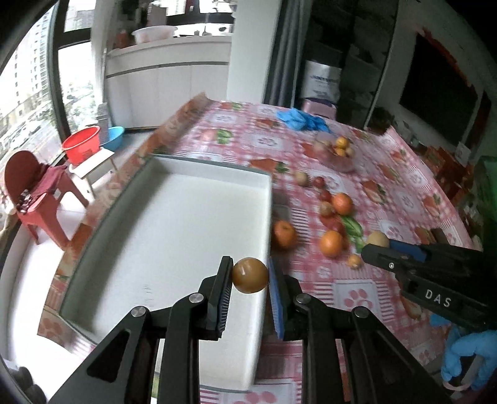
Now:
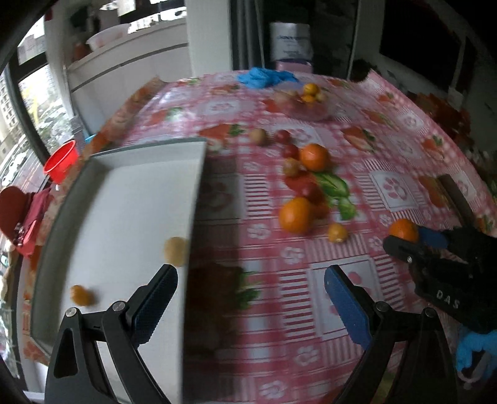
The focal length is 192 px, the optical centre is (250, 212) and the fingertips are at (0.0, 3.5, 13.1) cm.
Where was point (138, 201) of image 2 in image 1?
[204, 211]
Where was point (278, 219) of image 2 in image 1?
[314, 245]
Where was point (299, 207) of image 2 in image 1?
[335, 239]
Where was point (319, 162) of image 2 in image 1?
[346, 208]
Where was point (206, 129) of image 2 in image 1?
[256, 160]
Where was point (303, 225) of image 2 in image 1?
[337, 251]
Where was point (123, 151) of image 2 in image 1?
[187, 161]
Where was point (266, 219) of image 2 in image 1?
[306, 244]
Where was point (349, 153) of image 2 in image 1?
[365, 203]
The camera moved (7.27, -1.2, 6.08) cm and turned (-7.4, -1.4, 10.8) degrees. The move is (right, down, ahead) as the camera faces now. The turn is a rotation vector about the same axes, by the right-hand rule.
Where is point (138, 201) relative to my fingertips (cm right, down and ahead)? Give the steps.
Match in image 1: (204, 211)
Lens distortion: too large to triangulate
Depth by eye ≈ 21.0 cm
Right of the camera ≈ -14.0 cm
Down from the camera ≈ -1.4 cm
From the fingertips = (right, down, depth) - fingertips = (-14.0, -1.4, 21.0) - (0.0, 3.5, 13.1) = (-14.0, -4.9, 7.9) cm
Between the fingers? no
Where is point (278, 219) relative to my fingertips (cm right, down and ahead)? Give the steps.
Match in image 1: (314, 245)
Lens distortion: too large to triangulate
Depth by eye ≈ 19.8 cm
Right of the camera = (x - centre x) * depth / focal length = (278 - 250) * 19.8 / 192 = 2.9 cm
Down from the camera = (y - centre y) * depth / focal length = (219 - 212) * 19.8 / 192 = 0.7 cm
From the fingertips = (right, down, depth) - fingertips = (2.9, 0.7, 19.8) - (0.0, 3.5, 13.1) = (2.9, -2.8, 6.7) cm
Between the fingers? no
